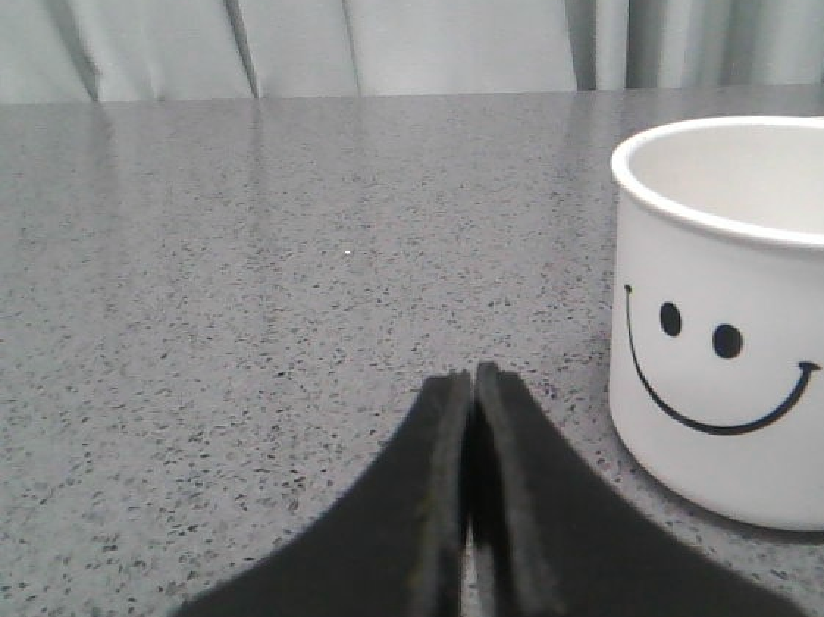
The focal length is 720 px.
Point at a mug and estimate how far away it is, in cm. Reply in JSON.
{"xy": [770, 322], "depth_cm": 15.5}
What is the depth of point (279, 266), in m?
0.33
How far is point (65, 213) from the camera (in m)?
0.39
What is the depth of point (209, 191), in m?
0.42
